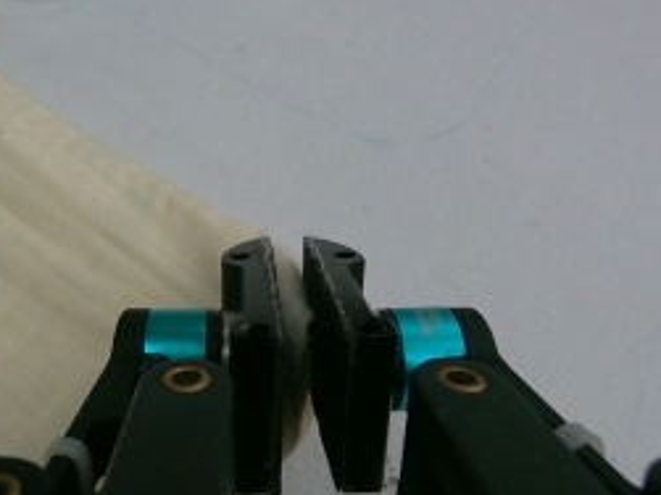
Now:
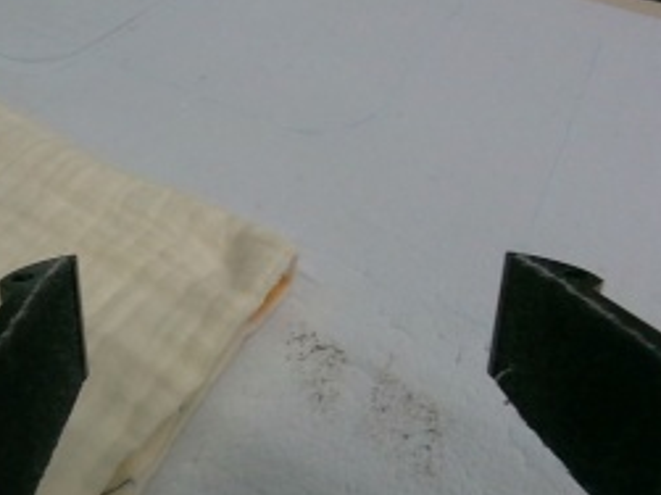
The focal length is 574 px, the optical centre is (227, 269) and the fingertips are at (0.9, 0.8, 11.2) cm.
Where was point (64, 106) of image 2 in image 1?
[56, 67]
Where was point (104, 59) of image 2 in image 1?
[112, 6]
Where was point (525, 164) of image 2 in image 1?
[648, 216]
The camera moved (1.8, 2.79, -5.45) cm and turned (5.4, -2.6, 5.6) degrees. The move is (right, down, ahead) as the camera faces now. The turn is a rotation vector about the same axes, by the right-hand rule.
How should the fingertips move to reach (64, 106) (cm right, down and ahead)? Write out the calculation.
Same point in image 1: (56, 67)
Lens distortion: small
Corrected for the turn = (56, 67) rotated by (-5.4, 2.6, -5.6) degrees = (73, 144)
Parallax in y = 144 - 106 = 38 px
Pixels from centre = 144 - 269 = -125 px
Depth = (focal length * move down - pixels from centre * move ahead) / parallax = (574 * 2.79 - (-125) * (-5.45)) / 38 = (1601.46 - 681.25) / 38 = 920.21 / 38 = 24.2 cm
Right of the camera = (x - centre x) * depth / focal length = (64 - 227) * 24.2 / 574 = -6.9 cm
Down from the camera = (y - centre y) * depth / focal length = (106 - 269) * 24.2 / 574 = -6.9 cm
Offset = (right, down, depth) - fingertips = (-6.9, -6.9, 24.2) - (0.9, 0.8, 11.2) = (-7.8, -7.7, 13.0) cm
Between the fingers? no
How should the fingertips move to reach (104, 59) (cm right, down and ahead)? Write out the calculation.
Same point in image 1: (112, 6)
Lens distortion: small
Corrected for the turn = (112, 6) rotated by (-5.4, 2.6, -5.6) degrees = (121, 81)
Parallax in y = 81 - 59 = 22 px
Pixels from centre = 81 - 269 = -188 px
Depth = (focal length * move down - pixels from centre * move ahead) / parallax = (574 * 2.79 - (-188) * (-5.45)) / 22 = (1601.46 - 1024.6) / 22 = 576.86 / 22 = 26.2 cm
Right of the camera = (x - centre x) * depth / focal length = (104 - 227) * 26.2 / 574 = -5.6 cm
Down from the camera = (y - centre y) * depth / focal length = (59 - 269) * 26.2 / 574 = -9.6 cm
Offset = (right, down, depth) - fingertips = (-5.6, -9.6, 26.2) - (0.9, 0.8, 11.2) = (-6.5, -10.4, 15.0) cm
Between the fingers? no
